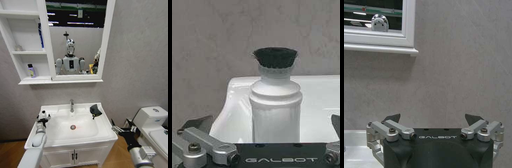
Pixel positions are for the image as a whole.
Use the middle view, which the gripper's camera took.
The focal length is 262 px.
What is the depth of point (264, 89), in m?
0.188
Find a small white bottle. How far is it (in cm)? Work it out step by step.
Position in the image: (276, 105)
Edge pixels: (249, 94), (301, 94)
Apparent span = 301 − 249 = 52 px
Physical span ≈ 3.9 cm
Depth = focal length × physical span / apparent span = 262 × 3.9 / 52 = 19.6 cm
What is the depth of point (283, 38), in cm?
36.9
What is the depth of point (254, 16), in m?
0.370
